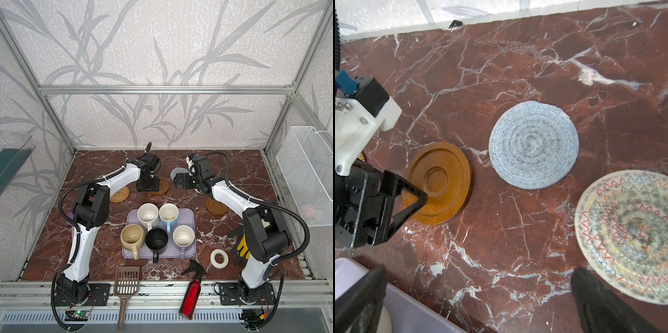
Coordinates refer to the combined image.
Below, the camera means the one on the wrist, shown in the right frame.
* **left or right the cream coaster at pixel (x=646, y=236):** right
